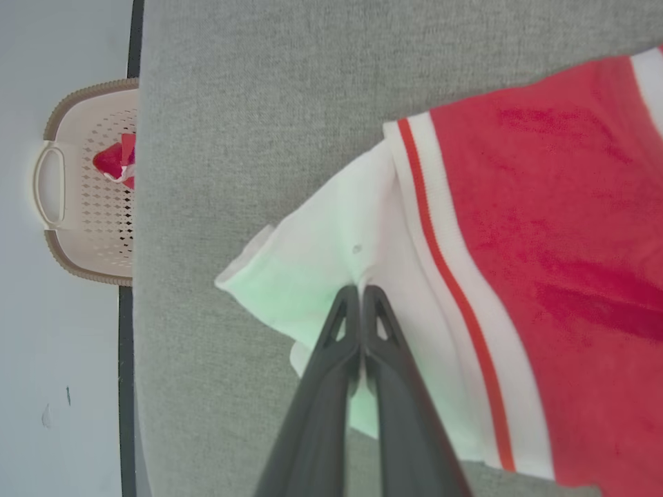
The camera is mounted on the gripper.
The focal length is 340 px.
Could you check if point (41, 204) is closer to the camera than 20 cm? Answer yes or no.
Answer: No.
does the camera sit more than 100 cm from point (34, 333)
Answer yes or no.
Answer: No.
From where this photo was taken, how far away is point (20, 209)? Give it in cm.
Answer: ~46.0 cm.
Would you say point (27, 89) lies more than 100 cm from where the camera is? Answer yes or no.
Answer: No.
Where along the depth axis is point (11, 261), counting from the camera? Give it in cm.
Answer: ~46.4 cm.
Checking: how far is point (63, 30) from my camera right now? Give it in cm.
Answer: ~44.8 cm.
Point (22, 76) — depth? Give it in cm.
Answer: ~42.5 cm.
